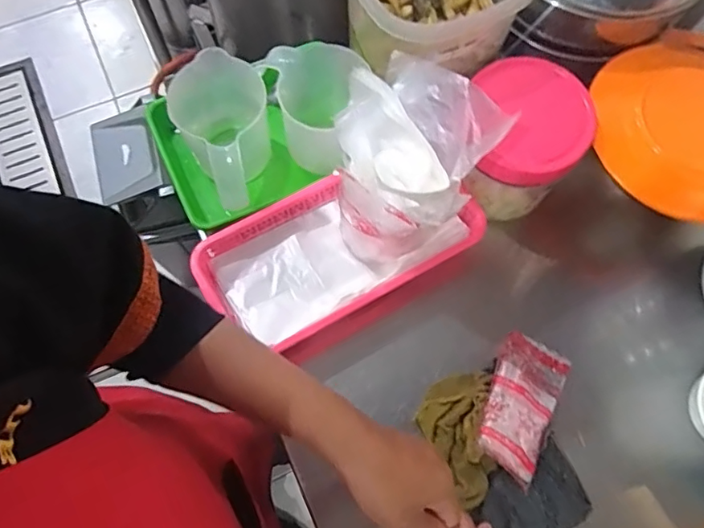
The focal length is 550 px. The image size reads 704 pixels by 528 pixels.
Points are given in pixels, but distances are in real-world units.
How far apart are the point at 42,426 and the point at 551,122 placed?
1.529 ft

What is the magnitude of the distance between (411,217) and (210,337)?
0.679 ft

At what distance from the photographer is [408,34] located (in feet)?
1.617

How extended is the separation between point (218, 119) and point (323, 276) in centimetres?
22.9

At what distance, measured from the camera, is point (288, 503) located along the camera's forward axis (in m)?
1.218

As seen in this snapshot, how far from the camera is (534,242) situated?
61.2 centimetres

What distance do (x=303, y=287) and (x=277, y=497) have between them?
0.838 metres

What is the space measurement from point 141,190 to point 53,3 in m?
1.103

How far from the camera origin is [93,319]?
0.313 meters

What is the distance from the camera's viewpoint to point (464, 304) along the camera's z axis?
58.2cm

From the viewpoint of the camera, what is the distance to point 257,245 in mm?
574

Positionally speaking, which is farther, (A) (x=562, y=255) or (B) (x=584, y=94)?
(A) (x=562, y=255)

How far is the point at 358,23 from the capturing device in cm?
55.9

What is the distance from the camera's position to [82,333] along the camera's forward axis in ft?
0.981

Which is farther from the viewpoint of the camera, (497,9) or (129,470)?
(497,9)

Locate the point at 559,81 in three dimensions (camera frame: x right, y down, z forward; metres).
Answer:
(0.191, -0.167, 0.516)

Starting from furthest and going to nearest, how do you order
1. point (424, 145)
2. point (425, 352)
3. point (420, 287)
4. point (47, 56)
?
1. point (47, 56)
2. point (420, 287)
3. point (425, 352)
4. point (424, 145)

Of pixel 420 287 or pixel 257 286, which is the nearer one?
pixel 257 286

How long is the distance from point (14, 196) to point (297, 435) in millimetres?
217

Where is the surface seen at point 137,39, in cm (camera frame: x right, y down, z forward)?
(-62.2, -64.7, 160.7)

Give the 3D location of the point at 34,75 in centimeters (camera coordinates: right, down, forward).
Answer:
(-92.5, -54.8, 160.7)

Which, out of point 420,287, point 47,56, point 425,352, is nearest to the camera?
point 425,352

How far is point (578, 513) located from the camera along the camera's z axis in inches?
19.69
